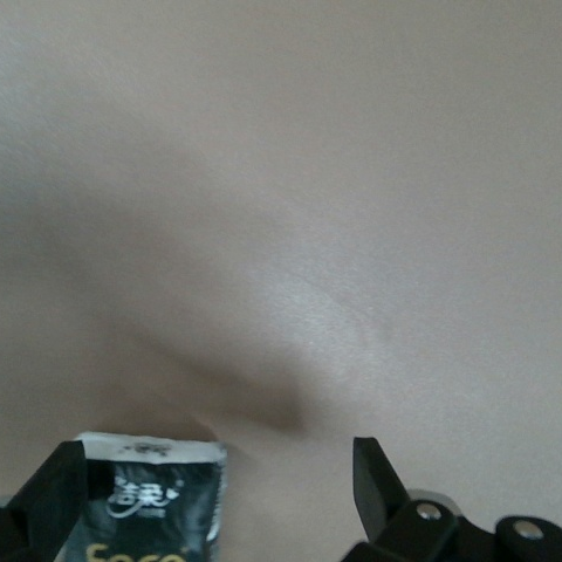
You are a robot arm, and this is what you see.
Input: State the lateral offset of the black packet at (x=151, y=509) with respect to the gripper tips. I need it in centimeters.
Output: left by 2.1 centimeters
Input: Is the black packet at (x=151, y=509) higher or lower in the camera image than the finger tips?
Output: lower
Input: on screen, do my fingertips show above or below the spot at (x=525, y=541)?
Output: above
